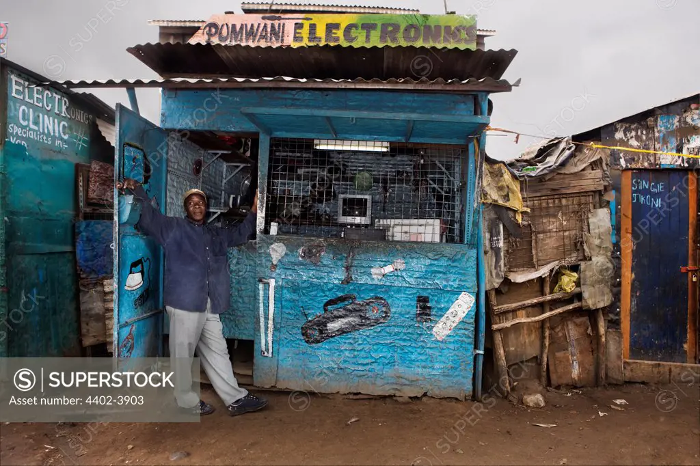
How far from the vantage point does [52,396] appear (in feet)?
14.0

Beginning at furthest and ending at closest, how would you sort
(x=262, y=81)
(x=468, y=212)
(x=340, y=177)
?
1. (x=340, y=177)
2. (x=468, y=212)
3. (x=262, y=81)

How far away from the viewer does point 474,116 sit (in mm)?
3756

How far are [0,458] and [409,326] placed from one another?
12.3 ft

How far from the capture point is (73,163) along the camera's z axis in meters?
5.04

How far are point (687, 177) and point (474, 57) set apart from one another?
342cm

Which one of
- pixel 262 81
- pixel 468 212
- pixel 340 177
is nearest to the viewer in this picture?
pixel 262 81

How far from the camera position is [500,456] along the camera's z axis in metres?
3.47

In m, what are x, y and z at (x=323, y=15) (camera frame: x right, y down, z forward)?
(-0.34, -2.82, 5.24)

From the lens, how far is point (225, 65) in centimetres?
473

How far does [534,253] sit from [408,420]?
255 cm

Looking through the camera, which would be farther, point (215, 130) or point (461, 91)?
point (215, 130)

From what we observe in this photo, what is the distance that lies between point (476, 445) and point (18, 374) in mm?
4721

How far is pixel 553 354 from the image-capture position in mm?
5141

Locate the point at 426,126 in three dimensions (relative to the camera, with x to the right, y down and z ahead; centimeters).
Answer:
(77, -108, 407)

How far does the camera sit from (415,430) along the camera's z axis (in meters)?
3.86

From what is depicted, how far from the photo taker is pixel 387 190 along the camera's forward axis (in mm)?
5996

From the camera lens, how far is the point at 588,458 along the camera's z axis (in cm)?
347

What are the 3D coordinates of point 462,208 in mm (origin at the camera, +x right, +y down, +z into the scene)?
(1345, -290, 4836)

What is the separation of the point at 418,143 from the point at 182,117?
276 cm

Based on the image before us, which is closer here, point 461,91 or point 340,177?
point 461,91

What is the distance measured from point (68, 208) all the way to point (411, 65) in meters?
4.50

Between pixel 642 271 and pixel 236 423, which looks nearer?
pixel 236 423
